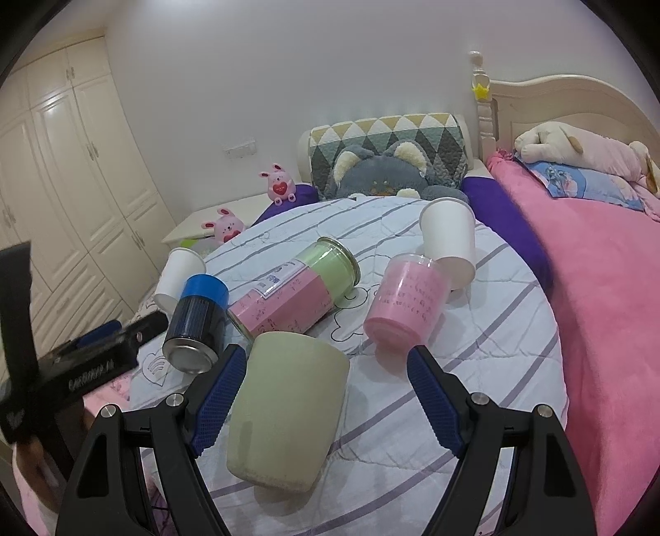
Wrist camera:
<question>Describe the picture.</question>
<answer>A black gripper with blue pads reaches over a round table with a striped cover holding several cups and cans, in a bedroom with a pink bed and white wardrobes.</answer>
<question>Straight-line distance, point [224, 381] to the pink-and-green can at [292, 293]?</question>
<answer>14.5 centimeters.</answer>
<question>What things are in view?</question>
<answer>Cups, cans, a round table, plush toys, pig figures, a cushion, a bed, wardrobes, a gripper</answer>
